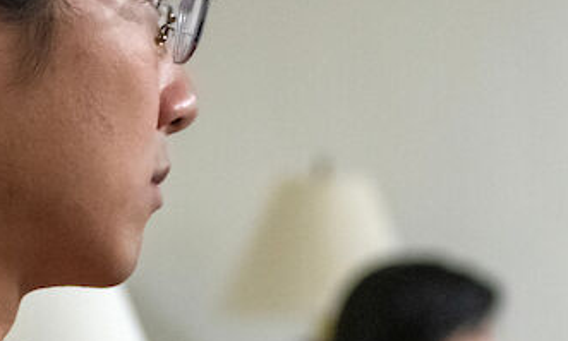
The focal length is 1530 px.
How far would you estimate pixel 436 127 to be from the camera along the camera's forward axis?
152 inches

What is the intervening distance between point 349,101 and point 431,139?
23 centimetres

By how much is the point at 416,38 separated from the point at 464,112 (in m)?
0.22

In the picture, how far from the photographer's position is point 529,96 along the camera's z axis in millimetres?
3800

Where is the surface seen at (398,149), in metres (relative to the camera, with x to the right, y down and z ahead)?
(0.29, -0.05, 3.87)

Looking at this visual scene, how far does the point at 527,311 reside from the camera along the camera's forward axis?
3802mm

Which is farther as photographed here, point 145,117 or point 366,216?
point 366,216

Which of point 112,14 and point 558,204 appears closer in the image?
point 112,14

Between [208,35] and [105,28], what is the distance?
300cm

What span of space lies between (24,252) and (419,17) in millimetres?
3008

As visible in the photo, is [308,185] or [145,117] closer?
[145,117]

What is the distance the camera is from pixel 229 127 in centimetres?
390

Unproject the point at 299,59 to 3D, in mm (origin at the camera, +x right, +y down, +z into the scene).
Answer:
(39, -283, 3884)

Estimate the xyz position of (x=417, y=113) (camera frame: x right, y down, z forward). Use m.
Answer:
(0.34, -0.14, 3.85)

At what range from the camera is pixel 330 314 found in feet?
11.7

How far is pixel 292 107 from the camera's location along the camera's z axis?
3.89 m

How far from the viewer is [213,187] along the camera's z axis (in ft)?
12.8

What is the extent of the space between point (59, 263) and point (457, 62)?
298 cm

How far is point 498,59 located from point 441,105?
0.60 ft

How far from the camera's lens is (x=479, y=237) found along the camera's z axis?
3834 millimetres

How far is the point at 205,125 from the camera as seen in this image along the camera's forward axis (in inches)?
154
